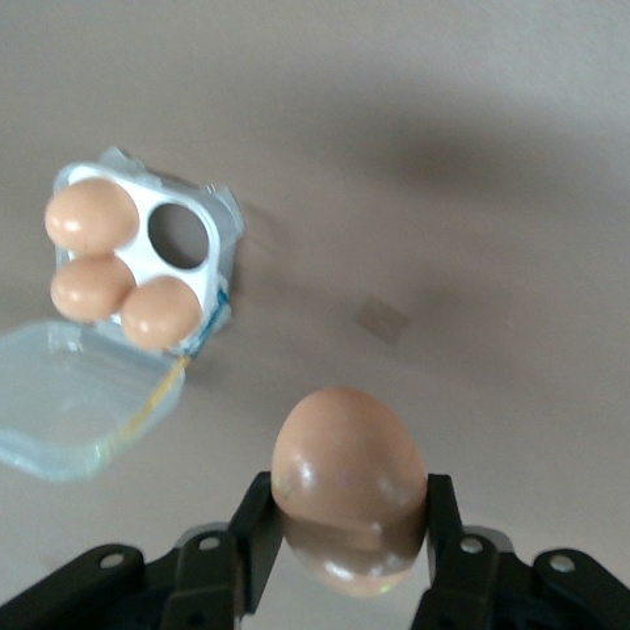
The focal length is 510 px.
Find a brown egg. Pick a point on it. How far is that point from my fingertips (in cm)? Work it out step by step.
Where the fingertips would meet: at (357, 502), depth ~ 16.4 cm
Brown egg: at (91, 215), depth ~ 27.8 cm
Ahead = object depth - fingertip depth = 27.8 - 16.4 = 11.4 cm
Right of the fingertips ~ -15.4 cm
Down from the fingertips ~ -11.6 cm
Distance = sqrt(ahead**2 + right**2 + down**2) = sqrt(11.4**2 + (-15.4)**2 + (-11.6)**2) = 22.4 cm
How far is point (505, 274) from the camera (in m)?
0.289
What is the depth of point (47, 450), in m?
0.255
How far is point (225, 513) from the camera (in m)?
0.422
